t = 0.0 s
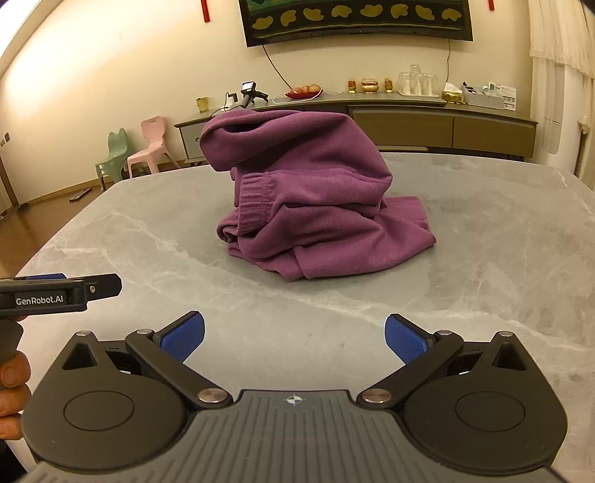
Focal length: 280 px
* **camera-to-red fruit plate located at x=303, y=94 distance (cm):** 154.6
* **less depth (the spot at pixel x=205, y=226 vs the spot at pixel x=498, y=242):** spot at pixel x=498, y=242
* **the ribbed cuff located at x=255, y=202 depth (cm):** 25.8
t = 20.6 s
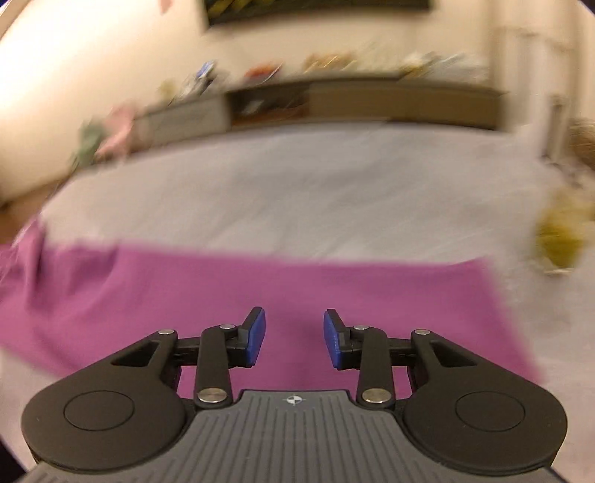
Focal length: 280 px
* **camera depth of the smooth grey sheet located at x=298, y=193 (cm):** 35.5
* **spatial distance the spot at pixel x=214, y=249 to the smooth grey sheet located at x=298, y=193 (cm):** 13.1
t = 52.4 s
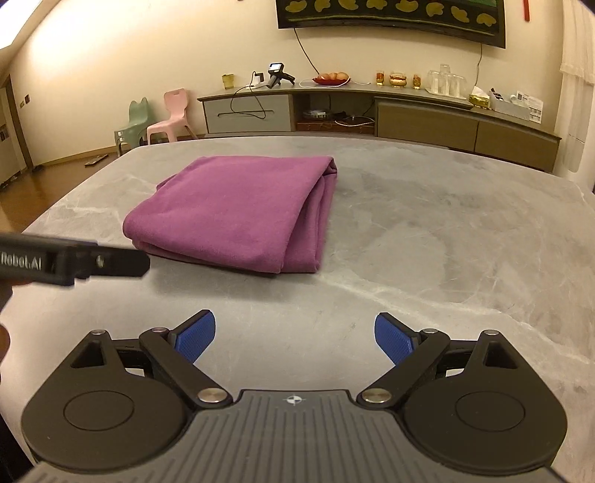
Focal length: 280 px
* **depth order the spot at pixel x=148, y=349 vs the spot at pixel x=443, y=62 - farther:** spot at pixel x=443, y=62
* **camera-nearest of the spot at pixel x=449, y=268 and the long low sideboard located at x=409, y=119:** spot at pixel x=449, y=268
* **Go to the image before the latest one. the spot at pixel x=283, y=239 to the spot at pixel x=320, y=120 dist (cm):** 136.8
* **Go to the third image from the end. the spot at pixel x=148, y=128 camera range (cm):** 198.7
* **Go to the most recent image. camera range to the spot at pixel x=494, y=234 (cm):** 24.7
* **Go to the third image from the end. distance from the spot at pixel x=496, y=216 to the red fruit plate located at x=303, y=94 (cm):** 157.9
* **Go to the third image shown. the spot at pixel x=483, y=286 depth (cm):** 19.6
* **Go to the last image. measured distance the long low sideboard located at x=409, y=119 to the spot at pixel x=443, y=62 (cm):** 57.6
